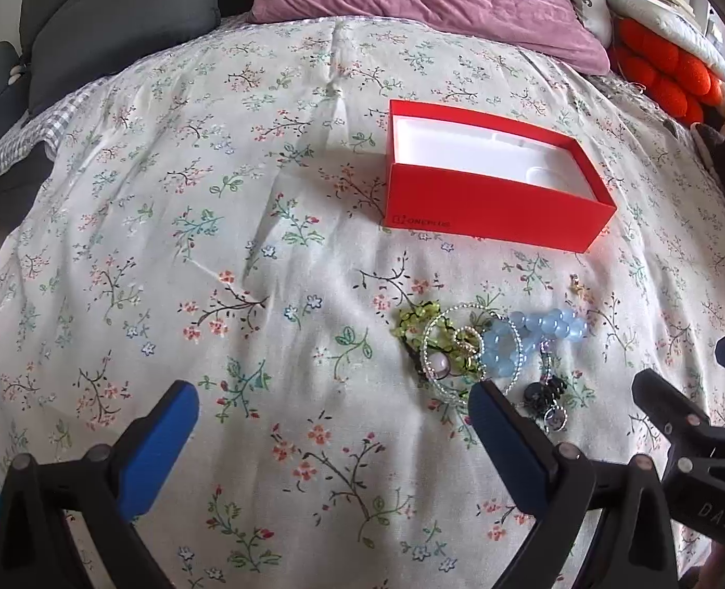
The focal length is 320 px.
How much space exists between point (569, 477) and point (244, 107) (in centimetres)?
39.6

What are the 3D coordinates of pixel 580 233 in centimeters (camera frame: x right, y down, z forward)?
(17.3, -4.7, 20.7)

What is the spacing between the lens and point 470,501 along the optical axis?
0.134 m

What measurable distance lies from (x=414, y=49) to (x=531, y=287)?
0.358m

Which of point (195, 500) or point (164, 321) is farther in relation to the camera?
point (164, 321)

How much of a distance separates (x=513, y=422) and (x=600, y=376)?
0.152m

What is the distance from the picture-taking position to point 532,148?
0.757 feet

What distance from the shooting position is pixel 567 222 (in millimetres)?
200

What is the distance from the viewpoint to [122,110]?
34.4 cm

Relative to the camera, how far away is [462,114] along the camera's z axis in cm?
22.6

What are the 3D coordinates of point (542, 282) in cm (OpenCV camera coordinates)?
(13.1, -0.9, 20.6)

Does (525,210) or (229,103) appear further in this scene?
(229,103)

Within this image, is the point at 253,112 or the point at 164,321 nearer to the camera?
the point at 164,321

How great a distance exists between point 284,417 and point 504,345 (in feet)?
0.445

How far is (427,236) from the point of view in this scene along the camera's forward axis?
22.4 cm

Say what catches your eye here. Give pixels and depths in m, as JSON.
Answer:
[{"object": "open red cardboard box", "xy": [491, 211], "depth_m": 0.203}]

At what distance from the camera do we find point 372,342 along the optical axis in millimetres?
182

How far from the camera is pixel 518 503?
0.068 metres
